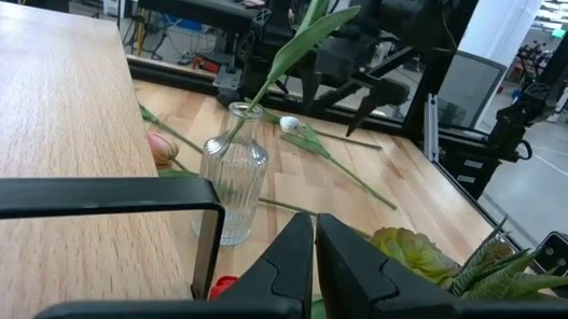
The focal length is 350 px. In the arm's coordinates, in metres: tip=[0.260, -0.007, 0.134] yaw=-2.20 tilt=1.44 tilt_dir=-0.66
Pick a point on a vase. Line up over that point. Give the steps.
Vase: at (233, 158)
Where the gripper would land: (304, 259)
Offset right in the picture ≈ -0.038 m
Offset up in the picture ≈ 0.205 m
Picture right, in the arm's axes = (cos(yaw), sin(yaw)) = (cos(-2.20), sin(-2.20)) = (-0.589, -0.808)
Picture up, in the arm's axes = (-sin(yaw), cos(yaw)) = (0.808, -0.589)
Move = offset right · picture right + offset up · picture up = -0.038 · (-0.589, -0.808) + 0.205 · (0.808, -0.589) = (0.188, -0.090) m
New position = tip + move = (0.260, -0.007) + (0.188, -0.090) = (0.448, -0.097) m
Distance to move = √(0.188² + (-0.090)²) = 0.208 m
Lined up before moving (within 0.02 m)? 0.208 ≥ 0.02, so no
